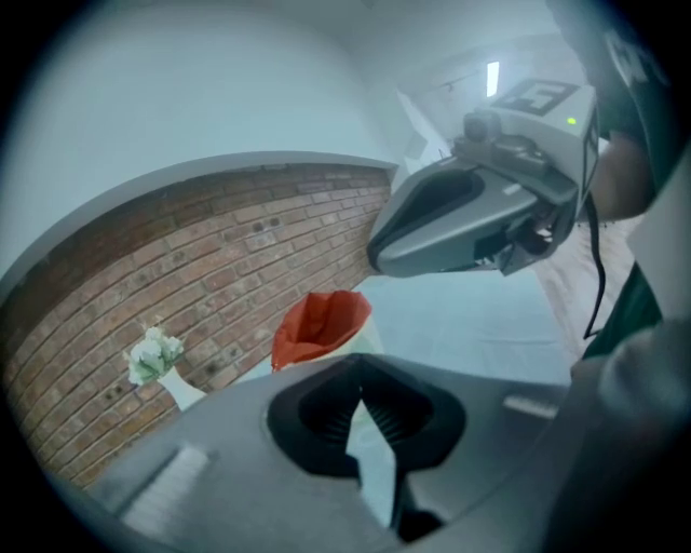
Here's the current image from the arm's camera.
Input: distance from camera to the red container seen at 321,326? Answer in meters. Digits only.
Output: 0.358
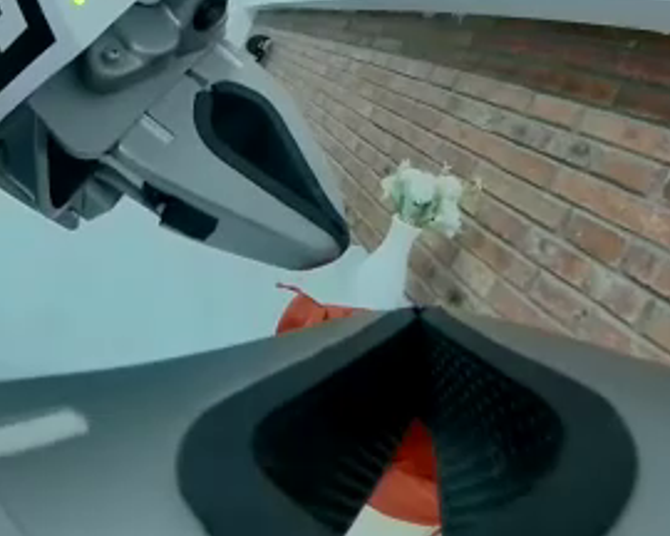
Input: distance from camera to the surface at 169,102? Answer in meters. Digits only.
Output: 0.134
